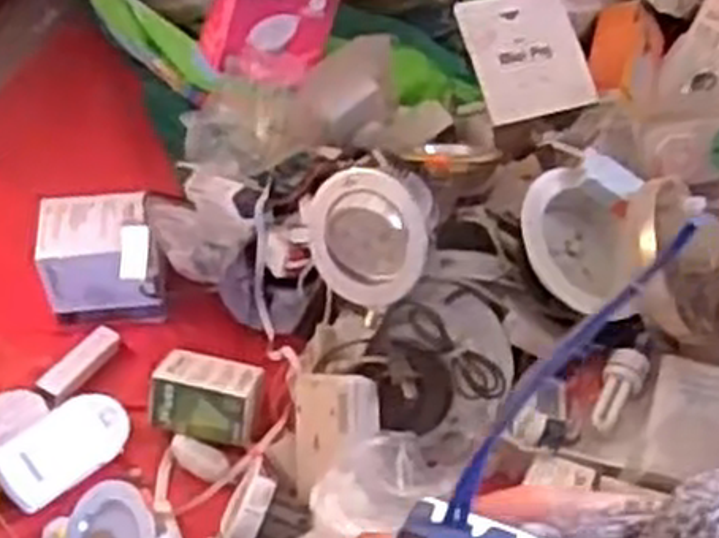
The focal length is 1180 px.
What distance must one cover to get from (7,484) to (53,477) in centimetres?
3.5

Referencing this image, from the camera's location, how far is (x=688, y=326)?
949mm

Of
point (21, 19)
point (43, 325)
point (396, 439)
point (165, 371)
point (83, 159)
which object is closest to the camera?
point (396, 439)

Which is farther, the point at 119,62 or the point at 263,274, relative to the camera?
the point at 119,62

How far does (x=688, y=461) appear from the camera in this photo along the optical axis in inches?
35.15

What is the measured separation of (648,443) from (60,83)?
77.3cm

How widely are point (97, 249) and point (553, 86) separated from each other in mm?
432

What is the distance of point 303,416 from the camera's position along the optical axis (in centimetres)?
95.5

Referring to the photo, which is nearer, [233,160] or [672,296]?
[672,296]

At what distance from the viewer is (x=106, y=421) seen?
3.262 feet

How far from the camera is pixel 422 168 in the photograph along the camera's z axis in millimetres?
1035

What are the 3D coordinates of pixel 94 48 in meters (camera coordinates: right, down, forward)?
(-0.298, -0.249, 1.380)

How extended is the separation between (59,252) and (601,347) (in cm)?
47.2

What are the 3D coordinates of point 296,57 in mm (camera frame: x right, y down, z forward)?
(-56, -194, 1102)

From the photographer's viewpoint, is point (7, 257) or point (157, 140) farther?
point (157, 140)

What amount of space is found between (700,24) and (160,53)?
0.568 meters

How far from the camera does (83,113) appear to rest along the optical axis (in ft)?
4.299

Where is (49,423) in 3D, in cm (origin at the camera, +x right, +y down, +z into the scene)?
(-25.1, 12.6, 98.3)

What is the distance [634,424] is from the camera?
956 millimetres

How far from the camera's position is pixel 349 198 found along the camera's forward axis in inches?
37.03

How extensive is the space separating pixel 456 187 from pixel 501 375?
186 mm

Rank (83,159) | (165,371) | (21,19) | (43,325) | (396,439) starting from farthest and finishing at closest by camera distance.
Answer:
(21,19), (83,159), (43,325), (165,371), (396,439)

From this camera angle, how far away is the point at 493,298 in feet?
3.176
